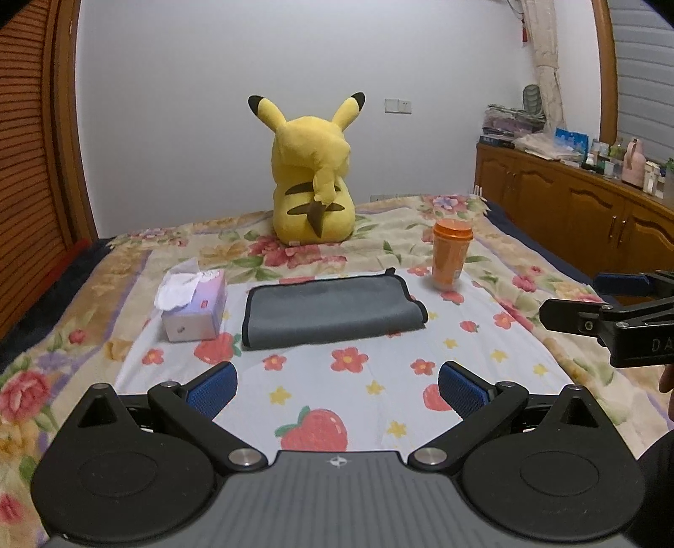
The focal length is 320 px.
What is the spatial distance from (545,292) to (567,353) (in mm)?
247

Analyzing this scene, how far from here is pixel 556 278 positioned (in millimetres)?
696

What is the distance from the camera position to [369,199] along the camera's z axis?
1916mm

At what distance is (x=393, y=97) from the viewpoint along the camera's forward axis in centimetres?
159.8

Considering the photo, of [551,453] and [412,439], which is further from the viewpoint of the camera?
[412,439]

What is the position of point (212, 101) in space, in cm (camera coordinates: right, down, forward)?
(-71.1, -105.5, 139.7)

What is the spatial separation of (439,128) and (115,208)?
6.925 ft

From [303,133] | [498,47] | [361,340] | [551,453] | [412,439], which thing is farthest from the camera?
[498,47]

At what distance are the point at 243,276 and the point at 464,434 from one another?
27.74 inches

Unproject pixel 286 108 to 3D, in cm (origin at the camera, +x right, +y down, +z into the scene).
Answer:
(-30.7, -102.9, 152.3)

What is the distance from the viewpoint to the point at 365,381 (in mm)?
413

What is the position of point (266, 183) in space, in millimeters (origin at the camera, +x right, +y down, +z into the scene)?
(-436, -631, 1715)

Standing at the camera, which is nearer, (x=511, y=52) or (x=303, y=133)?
(x=303, y=133)

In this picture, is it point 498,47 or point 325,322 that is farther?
point 498,47

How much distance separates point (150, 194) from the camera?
5.141ft

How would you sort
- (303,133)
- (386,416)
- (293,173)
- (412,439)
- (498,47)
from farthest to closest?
(498,47) > (293,173) > (303,133) > (386,416) > (412,439)

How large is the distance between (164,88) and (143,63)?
243mm

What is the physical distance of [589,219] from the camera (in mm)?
1073

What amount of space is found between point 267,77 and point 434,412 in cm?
177.2

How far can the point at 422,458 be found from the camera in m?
0.059

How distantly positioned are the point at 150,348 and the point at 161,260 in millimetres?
418

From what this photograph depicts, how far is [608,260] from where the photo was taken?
1000mm

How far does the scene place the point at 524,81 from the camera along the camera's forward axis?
159.7 cm
